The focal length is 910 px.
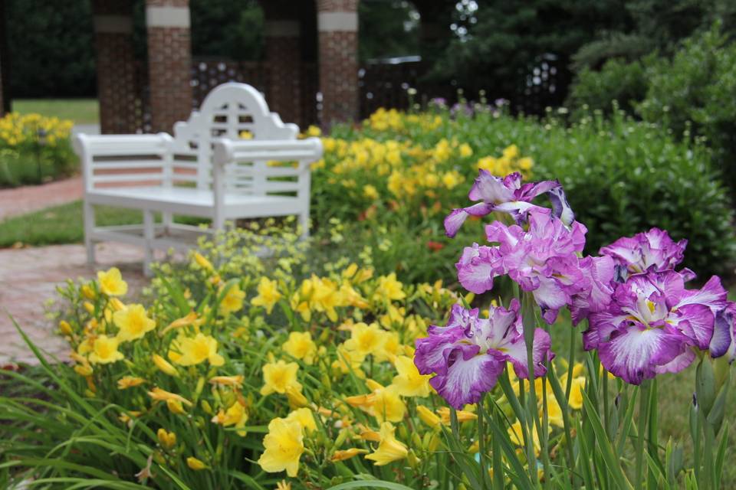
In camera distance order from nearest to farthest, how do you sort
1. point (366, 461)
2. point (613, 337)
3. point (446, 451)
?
point (613, 337)
point (446, 451)
point (366, 461)

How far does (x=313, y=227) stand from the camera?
634cm

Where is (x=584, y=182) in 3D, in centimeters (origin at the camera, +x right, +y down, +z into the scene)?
(132, -38, 554)

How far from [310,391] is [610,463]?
1.07 m

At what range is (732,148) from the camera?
713cm

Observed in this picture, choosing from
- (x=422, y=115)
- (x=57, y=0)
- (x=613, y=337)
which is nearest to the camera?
(x=613, y=337)

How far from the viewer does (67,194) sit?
10.7 m

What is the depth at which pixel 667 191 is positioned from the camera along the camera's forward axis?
5.58 meters

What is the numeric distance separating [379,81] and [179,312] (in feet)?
48.9

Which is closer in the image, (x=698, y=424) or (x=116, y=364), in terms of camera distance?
(x=698, y=424)

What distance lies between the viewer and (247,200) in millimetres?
5258

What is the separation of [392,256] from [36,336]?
66.9 inches

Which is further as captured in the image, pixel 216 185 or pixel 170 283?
pixel 216 185

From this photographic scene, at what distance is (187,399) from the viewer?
216 centimetres

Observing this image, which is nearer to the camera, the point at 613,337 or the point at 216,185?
the point at 613,337

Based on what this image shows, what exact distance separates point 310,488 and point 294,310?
0.70 m

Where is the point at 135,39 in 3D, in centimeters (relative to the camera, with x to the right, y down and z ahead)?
(-820, -725, 3195)

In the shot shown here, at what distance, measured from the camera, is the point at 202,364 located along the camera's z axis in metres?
2.15

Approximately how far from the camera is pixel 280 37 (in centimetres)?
1781

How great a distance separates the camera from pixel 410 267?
4.58 meters

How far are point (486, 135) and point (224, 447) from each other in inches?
203

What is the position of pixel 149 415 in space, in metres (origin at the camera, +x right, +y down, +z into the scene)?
(-0.51, 0.40, 2.12)

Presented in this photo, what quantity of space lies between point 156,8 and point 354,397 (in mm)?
12923
